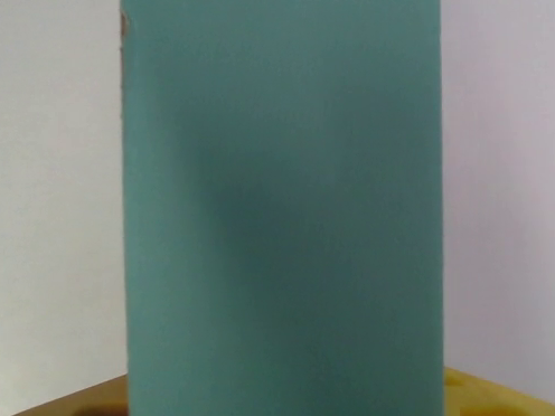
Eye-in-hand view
Looking through the camera, pixel <77, 15> is about 14 cm away.
Pixel <495, 220> and pixel <77, 15> are 19 cm apart.
Measured from the camera, the farther of the paper box near <282, 220> and pixel <521, 322> is pixel <521, 322>.
The camera is separated from pixel <28, 158> by 14 cm.
Relative to the camera, pixel <532, 93> sits at a depth of 20 cm.
From where the picture was taken, pixel <78, 290> is about 14 cm away.
Depth comparison of pixel <495, 220> and pixel <351, 255>: the farther is pixel <495, 220>.
